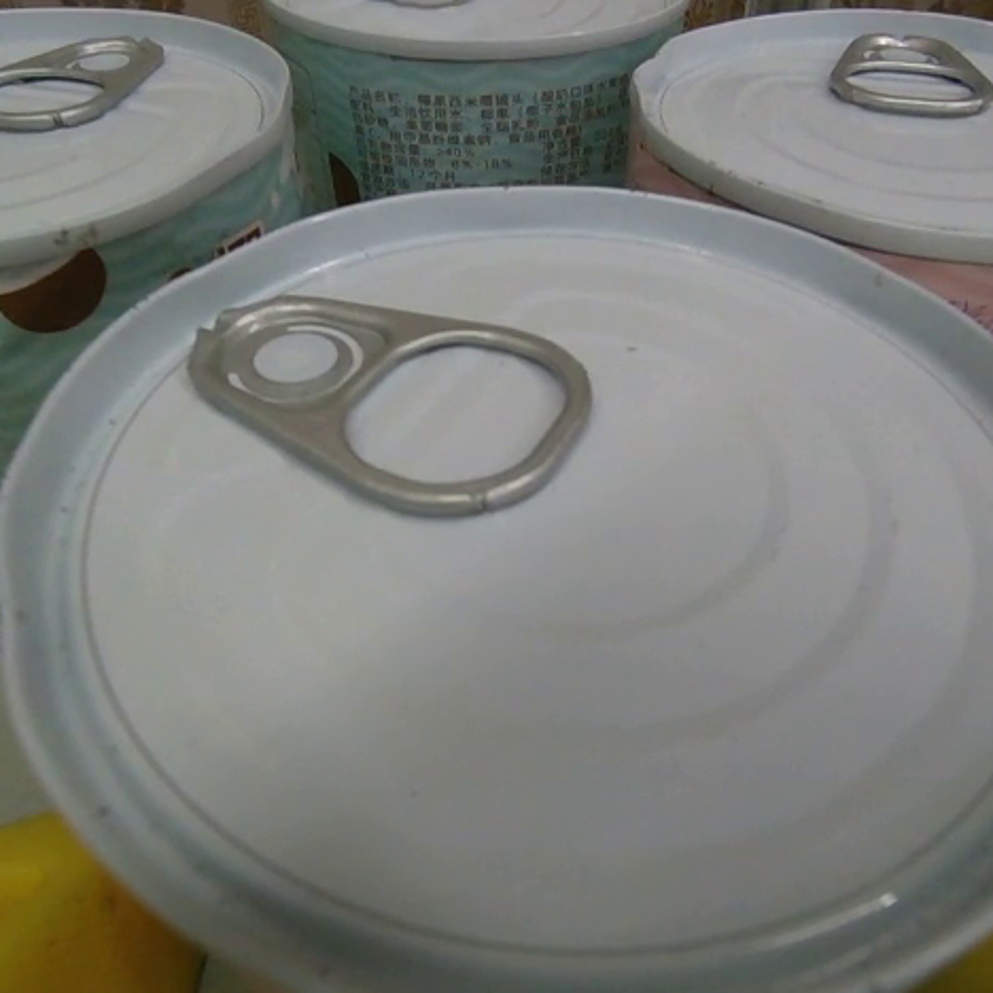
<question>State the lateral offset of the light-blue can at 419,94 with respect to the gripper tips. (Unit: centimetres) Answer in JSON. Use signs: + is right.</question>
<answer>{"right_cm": -1.8}</answer>
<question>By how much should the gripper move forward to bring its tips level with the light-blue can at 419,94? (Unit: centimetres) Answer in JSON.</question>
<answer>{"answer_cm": 6.9}</answer>
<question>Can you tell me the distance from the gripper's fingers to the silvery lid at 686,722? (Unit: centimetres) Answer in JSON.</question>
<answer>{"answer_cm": 5.5}</answer>
